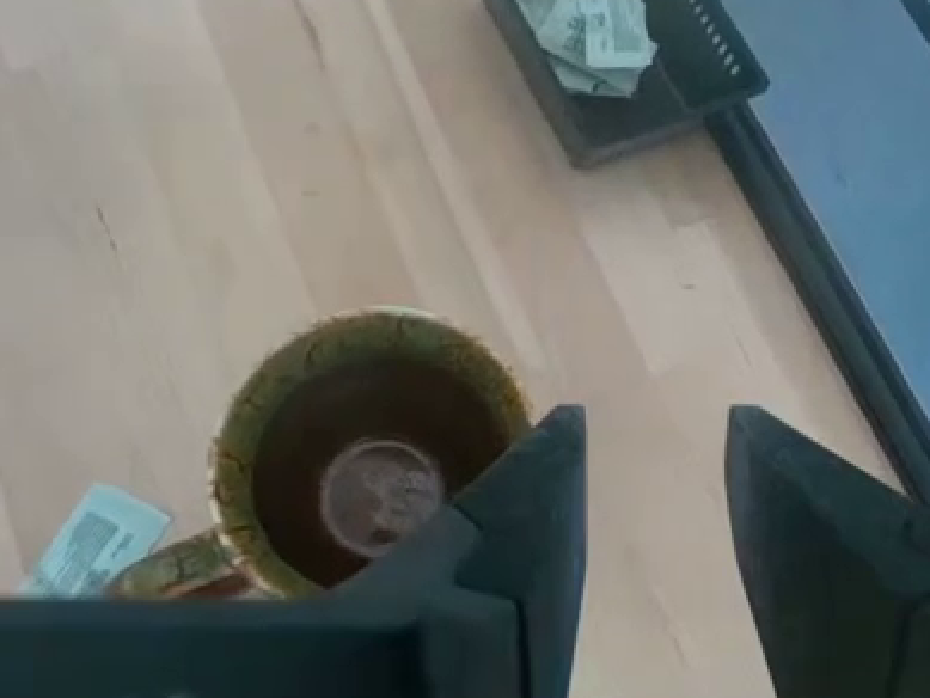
Input: How far to the left or right of where the gripper is pointing is the brown-gold mug? Answer in a sentence.
Output: I'd say 8.5 cm to the left.
Input: What distance along the pointing axis separates the jaws from the brown-gold mug? Answer in a sentence.
Output: I'd say 18.3 cm.
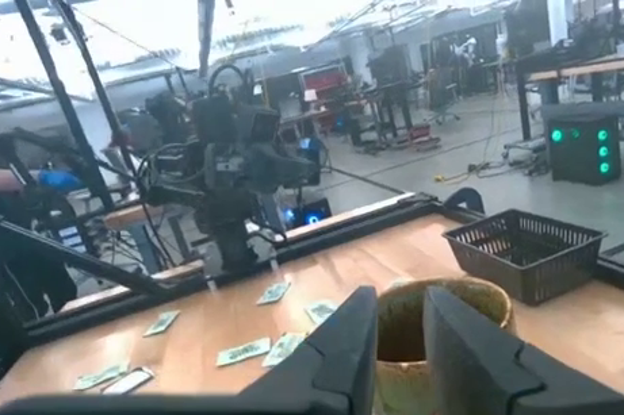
Input: How far to the left or right of where the gripper is pointing is the mug? Answer in a sentence.
Output: I'd say 1.6 cm to the right.
Input: What distance along the pointing axis separates the jaws from the mug? Answer in a sentence.
Output: I'd say 9.5 cm.
